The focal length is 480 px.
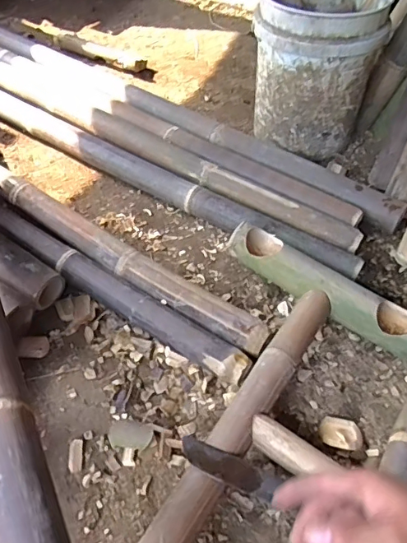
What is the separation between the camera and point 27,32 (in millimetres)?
1571

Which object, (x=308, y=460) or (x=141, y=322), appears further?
(x=141, y=322)

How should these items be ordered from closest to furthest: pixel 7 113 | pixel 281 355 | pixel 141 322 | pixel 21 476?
1. pixel 21 476
2. pixel 281 355
3. pixel 141 322
4. pixel 7 113

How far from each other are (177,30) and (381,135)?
80.9cm

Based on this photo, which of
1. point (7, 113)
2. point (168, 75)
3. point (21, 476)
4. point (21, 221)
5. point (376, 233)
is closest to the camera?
point (21, 476)

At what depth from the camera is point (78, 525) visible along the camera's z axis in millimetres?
680

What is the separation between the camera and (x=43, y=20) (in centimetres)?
160.4

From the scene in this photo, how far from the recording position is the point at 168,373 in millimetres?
831

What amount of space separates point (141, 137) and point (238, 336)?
601 mm

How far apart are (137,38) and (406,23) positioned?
2.937ft

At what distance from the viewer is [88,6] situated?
5.508 ft

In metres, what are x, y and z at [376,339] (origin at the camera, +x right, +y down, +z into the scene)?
(0.301, 0.117, 0.853)

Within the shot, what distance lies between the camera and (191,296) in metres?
0.865

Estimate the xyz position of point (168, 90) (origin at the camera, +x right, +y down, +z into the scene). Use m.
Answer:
(-0.106, -0.541, 1.425)

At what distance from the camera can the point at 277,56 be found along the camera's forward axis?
1055mm

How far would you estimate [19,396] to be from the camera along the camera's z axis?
550mm

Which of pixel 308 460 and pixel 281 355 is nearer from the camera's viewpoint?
pixel 308 460

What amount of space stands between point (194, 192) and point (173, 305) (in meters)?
0.291

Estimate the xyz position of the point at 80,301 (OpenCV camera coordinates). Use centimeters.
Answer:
(-23.3, 5.6, 91.2)

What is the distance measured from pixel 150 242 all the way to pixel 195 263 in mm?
113

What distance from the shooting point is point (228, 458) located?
0.673 metres

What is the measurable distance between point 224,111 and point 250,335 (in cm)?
79.4

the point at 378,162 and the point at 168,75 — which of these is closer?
the point at 378,162
